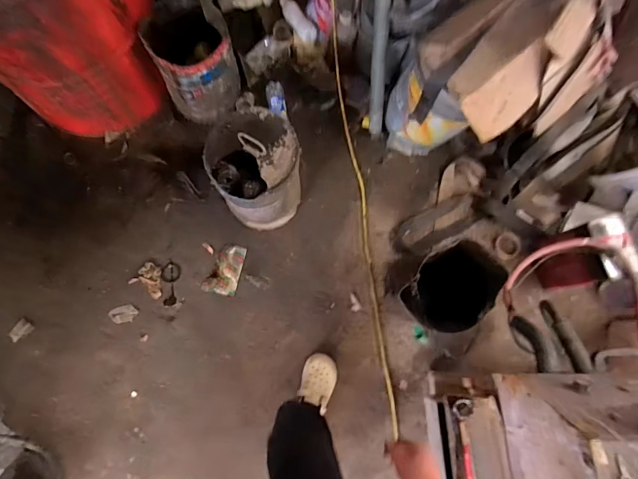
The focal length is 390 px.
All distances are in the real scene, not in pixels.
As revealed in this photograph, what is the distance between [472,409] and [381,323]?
0.442 meters

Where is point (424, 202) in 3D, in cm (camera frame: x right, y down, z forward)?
(36.9, -12.7, 138.2)

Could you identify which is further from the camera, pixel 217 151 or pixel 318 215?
pixel 318 215

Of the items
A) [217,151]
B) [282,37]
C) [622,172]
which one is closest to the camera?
[217,151]

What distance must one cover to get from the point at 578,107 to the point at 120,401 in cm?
163.7

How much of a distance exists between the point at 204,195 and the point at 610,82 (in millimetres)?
1298

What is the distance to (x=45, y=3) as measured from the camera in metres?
0.883

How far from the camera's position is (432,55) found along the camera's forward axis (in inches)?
41.00

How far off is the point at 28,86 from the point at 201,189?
1.837ft

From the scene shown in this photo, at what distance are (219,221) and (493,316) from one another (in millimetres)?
996

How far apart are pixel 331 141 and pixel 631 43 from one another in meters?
0.905

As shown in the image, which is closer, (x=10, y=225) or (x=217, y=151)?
(x=217, y=151)

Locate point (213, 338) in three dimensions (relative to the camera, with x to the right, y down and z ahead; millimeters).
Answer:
(-350, 327, 1255)

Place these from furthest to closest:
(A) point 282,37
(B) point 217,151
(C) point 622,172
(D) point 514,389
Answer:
(A) point 282,37 → (C) point 622,172 → (B) point 217,151 → (D) point 514,389

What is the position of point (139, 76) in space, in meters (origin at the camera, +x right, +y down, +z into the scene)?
(-0.570, -0.514, 1.229)

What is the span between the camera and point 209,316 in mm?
1266

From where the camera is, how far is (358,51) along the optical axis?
54.42 inches

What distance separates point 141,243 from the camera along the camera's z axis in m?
1.285

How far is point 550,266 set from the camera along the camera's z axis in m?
1.265

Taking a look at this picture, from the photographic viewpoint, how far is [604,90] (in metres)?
1.171

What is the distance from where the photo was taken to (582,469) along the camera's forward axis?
1.892ft

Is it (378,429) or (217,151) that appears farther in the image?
(378,429)

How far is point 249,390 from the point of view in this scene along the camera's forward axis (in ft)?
4.003
